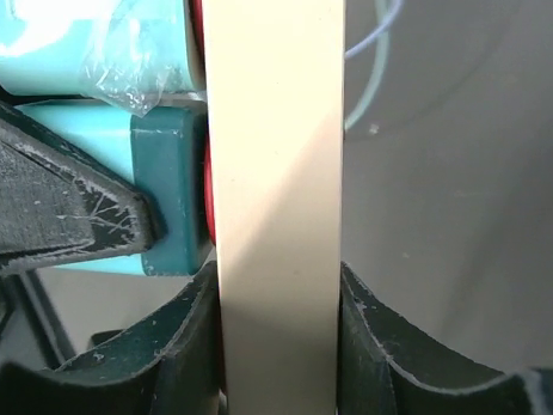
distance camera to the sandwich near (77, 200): no sandwich visible
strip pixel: (276, 97)
